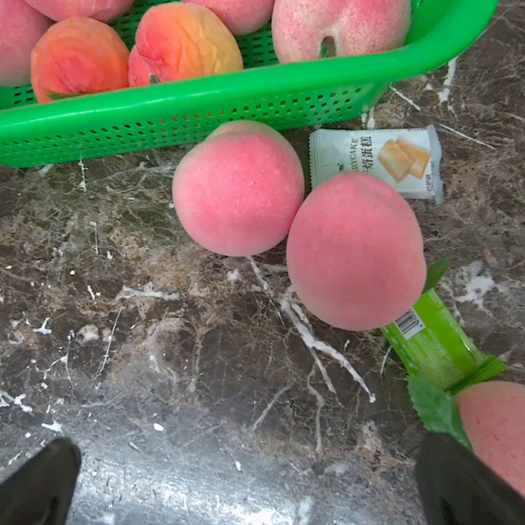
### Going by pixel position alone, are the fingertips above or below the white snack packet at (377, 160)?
below

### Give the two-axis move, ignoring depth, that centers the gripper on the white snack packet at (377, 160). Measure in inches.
right by 3.3 in, up by 1.2 in

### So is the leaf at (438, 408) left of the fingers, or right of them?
right

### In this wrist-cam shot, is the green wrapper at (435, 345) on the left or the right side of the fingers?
right

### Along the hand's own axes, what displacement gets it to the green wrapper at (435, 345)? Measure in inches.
right by 4.3 in, down by 2.2 in, forward by 4.1 in

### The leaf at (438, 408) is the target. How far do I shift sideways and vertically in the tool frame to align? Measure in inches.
right by 3.9 in, down by 2.7 in

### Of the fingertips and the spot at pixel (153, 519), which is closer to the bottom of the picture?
the spot at pixel (153, 519)

